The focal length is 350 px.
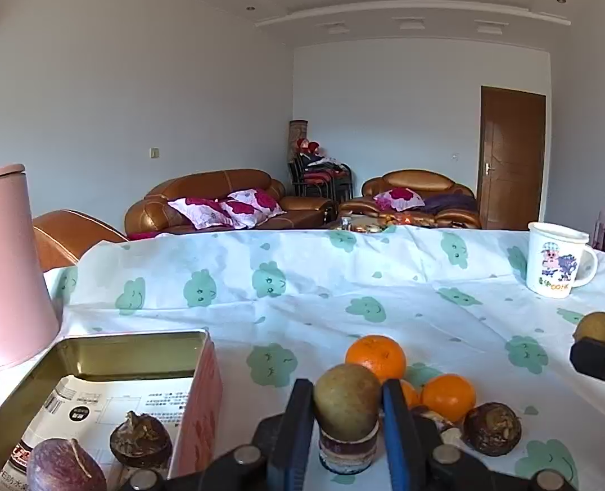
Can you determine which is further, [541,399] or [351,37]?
[351,37]

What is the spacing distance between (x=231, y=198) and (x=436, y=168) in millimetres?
2643

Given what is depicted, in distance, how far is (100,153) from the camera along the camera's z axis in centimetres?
230.6

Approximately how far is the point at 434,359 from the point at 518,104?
4.659 meters

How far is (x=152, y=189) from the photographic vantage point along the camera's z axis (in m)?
2.823

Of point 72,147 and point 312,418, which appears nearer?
point 312,418

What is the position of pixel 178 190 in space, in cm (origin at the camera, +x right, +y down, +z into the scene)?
(-105.8, -49.1, 278.9)

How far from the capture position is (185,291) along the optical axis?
1.404 ft

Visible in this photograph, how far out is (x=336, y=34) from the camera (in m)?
4.086

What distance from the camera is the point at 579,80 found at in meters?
2.566

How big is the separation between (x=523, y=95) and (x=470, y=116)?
0.815m

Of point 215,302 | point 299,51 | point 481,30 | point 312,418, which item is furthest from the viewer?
point 299,51

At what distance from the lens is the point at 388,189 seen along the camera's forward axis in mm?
4015

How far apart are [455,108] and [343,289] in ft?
14.360

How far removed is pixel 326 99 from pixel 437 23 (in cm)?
185.5

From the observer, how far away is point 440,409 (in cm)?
18.7

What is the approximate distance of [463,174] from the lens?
159.32 inches

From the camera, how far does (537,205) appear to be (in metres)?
3.737

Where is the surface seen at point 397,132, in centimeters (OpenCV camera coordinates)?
(119.7, -153.4, 427.0)

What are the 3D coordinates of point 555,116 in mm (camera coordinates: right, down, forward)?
(3042, -1798, 3242)

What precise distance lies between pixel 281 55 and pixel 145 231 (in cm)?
328.0

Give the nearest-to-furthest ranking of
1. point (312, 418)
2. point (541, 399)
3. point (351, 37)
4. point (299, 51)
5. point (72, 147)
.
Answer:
point (312, 418), point (541, 399), point (72, 147), point (351, 37), point (299, 51)
